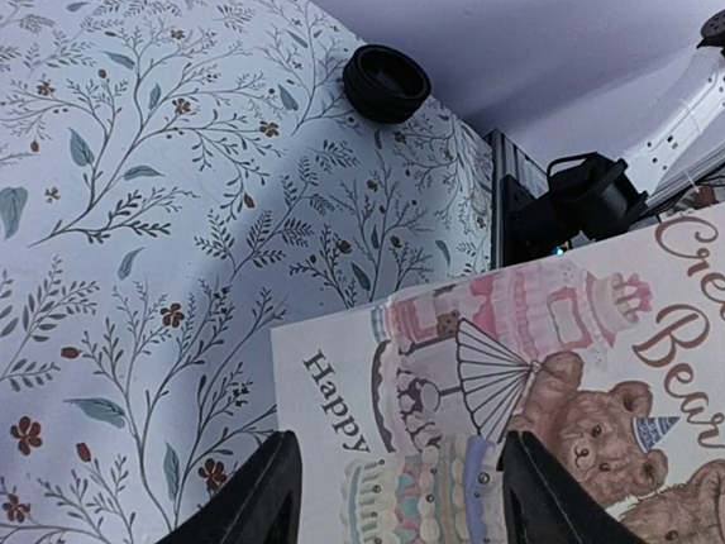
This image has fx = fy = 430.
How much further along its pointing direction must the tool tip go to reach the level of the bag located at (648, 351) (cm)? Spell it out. Four centimetres.
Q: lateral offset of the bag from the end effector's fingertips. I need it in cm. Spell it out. Eight centimetres to the right.
